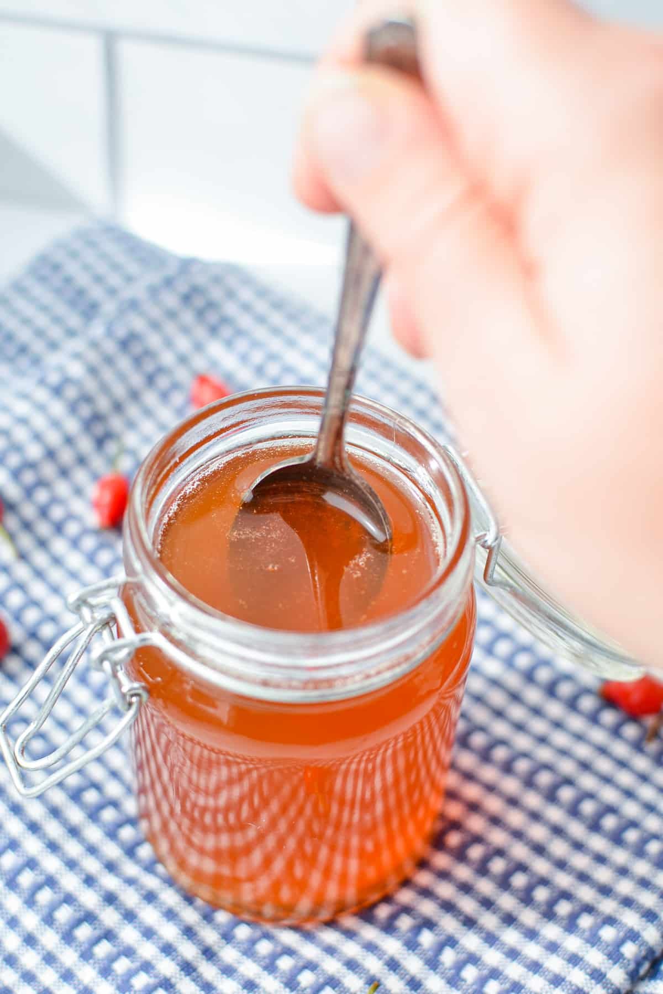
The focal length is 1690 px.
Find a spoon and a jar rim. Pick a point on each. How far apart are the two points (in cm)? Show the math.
Spoon: at (323, 472), depth ≈ 35.3 cm
Jar rim: at (295, 639), depth ≈ 31.9 cm
Gap across the image ≈ 3.2 cm
Depth gap = 35.3 − 31.9 = 3.4 cm
Total distance = √(gap across the image² + depth gap²) = √(3.2² + 3.4²) = 4.7 cm
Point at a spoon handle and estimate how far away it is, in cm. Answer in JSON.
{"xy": [361, 270], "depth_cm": 29.7}
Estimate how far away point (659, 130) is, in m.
0.271
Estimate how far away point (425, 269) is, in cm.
28.0
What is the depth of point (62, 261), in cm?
52.4
